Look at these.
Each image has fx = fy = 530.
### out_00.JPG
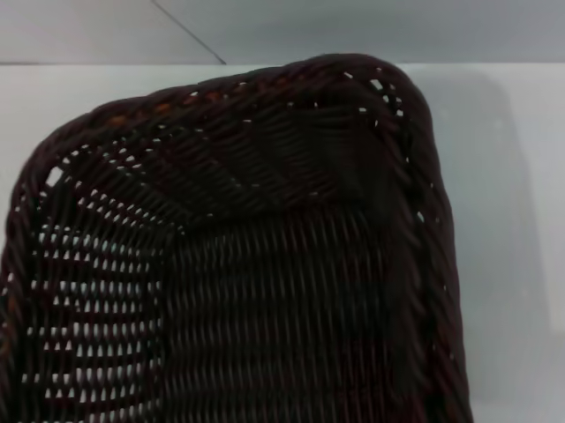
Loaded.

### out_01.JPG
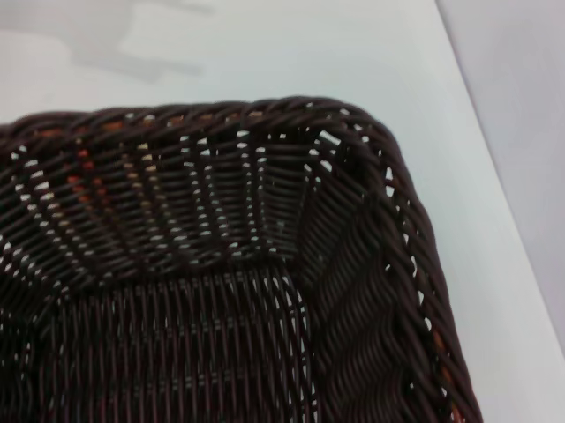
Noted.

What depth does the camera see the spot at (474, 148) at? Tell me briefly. Around 40.2 cm.
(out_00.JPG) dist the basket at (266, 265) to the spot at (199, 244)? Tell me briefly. roughly 5.3 cm
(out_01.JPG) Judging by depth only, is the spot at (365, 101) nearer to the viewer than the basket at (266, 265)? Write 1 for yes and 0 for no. 0
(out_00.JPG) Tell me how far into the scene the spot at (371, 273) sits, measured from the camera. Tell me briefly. About 33.0 cm from the camera.
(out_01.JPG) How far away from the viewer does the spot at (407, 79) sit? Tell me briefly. 43.1 cm.
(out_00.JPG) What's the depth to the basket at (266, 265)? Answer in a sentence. Its depth is about 35.0 cm.
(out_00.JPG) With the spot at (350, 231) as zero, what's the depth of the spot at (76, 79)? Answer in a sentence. The spot at (76, 79) is 9.2 cm farther back.
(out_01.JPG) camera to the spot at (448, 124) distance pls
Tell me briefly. 41.2 cm, roughly.
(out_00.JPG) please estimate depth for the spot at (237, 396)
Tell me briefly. Somewhere near 33.4 cm.
